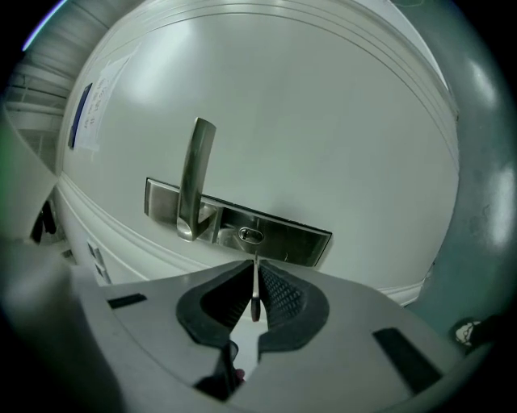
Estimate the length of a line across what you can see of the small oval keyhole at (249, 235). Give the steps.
Physical size ≈ 4.0 cm
Edge pixels: (237, 232), (263, 239)
Size in pixels = √((263 − 237)² + (239 − 232)²) = 27 px
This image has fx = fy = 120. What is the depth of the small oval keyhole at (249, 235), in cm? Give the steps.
Depth = focal length × physical size / size in pixels = 120 × 4.0 / 27 = 17.8 cm
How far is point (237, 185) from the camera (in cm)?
17.4
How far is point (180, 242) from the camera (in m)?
0.194
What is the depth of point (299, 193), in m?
0.175
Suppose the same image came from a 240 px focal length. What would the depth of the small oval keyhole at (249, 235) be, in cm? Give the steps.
Depth = focal length × physical size / size in pixels = 240 × 4.0 / 27 = 35.6 cm
